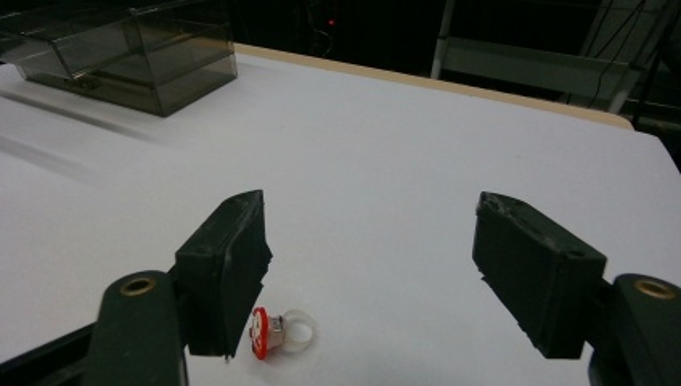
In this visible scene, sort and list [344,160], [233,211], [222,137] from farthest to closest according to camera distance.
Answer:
[222,137] > [344,160] > [233,211]

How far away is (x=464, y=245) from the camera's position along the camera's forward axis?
0.793 ft

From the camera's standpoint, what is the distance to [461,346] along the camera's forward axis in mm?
184

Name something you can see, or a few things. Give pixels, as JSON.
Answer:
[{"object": "tan wood strip", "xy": [434, 81]}]

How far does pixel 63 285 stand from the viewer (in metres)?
0.206

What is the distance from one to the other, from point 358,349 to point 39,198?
0.267 m

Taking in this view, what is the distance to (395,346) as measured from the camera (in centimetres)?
18.3

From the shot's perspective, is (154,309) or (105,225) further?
(105,225)

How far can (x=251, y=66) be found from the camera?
50.6cm

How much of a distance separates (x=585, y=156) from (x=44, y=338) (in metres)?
0.439

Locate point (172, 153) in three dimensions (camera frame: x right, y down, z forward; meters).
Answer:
(-0.154, -0.036, 0.321)

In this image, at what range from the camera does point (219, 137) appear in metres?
0.347

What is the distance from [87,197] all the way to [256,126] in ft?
0.535

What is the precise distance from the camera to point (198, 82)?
0.404 meters

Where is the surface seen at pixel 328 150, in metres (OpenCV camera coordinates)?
(-0.011, -0.040, 0.334)

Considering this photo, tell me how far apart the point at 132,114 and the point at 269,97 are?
150 mm

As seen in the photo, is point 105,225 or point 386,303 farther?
point 105,225

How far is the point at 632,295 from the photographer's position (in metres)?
0.061
